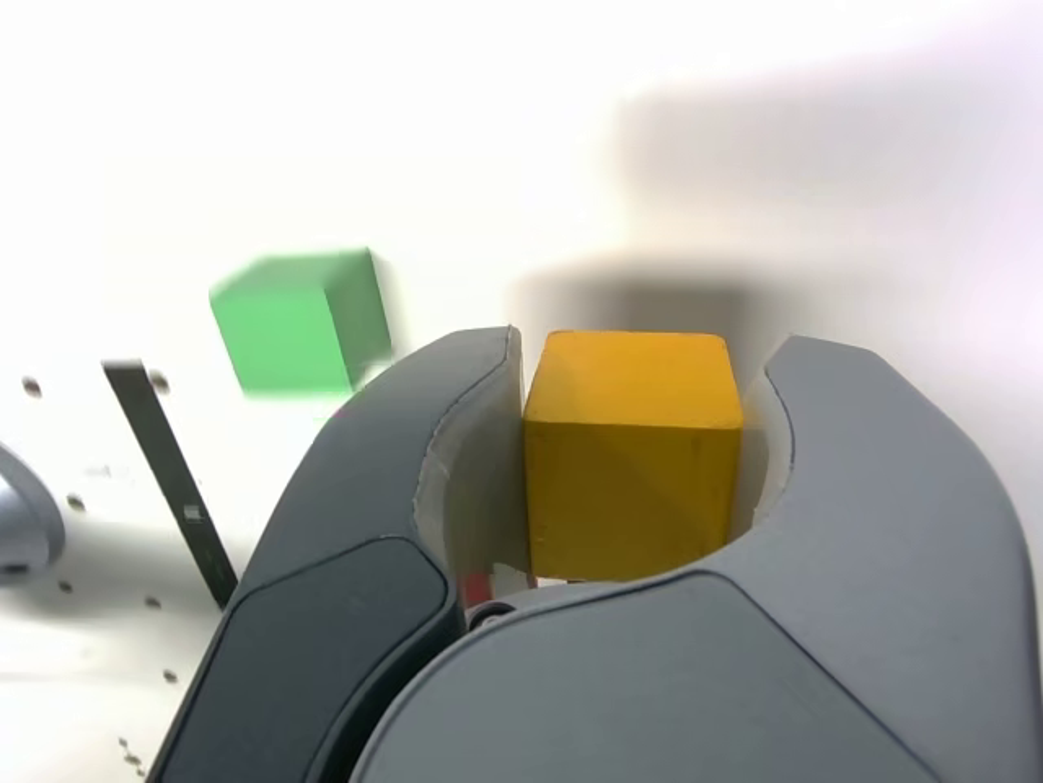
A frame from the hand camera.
depth of the green cube:
19.8 cm
width (the green cube):
5.5 cm
